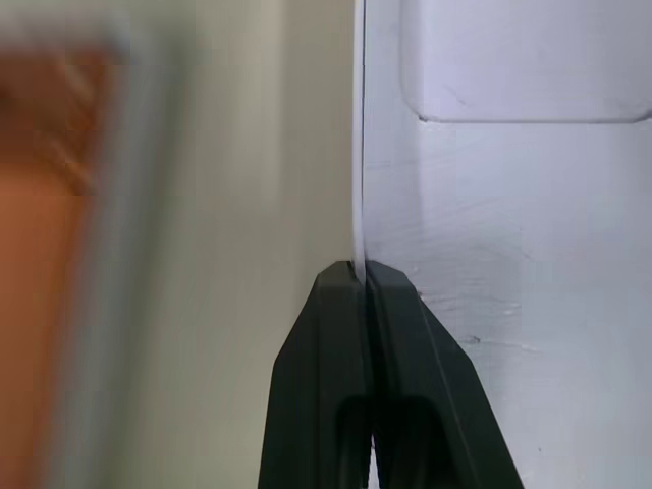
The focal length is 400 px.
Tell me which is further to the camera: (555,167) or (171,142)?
(171,142)

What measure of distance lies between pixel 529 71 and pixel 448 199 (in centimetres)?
4.9

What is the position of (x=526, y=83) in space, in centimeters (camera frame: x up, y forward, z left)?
(4.8, 11.8, -6.1)

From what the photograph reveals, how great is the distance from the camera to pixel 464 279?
0.10m

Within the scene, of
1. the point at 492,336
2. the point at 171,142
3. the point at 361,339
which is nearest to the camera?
the point at 361,339

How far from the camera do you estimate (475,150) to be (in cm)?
11.4

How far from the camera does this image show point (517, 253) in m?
0.11

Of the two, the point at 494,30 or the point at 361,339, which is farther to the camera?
the point at 494,30

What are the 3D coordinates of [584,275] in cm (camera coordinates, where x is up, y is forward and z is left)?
(-0.8, 10.4, -6.8)

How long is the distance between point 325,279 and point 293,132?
7.2 centimetres

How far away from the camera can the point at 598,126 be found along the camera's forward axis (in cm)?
11.3

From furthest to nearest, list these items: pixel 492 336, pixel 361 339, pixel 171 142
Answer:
1. pixel 171 142
2. pixel 492 336
3. pixel 361 339

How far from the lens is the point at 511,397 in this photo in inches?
3.87

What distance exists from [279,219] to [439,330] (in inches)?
2.99

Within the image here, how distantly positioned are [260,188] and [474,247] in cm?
7.1

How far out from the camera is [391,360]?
0.06 metres

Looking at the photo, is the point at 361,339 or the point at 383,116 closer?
the point at 361,339

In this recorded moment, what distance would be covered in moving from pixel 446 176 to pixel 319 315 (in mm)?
62

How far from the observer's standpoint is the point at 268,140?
14.0cm

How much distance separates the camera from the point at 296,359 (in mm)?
66

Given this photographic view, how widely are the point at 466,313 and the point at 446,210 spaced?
0.03 metres

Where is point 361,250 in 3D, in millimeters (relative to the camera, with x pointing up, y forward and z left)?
(-1, 106, -11)

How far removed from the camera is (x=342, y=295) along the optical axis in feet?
0.25
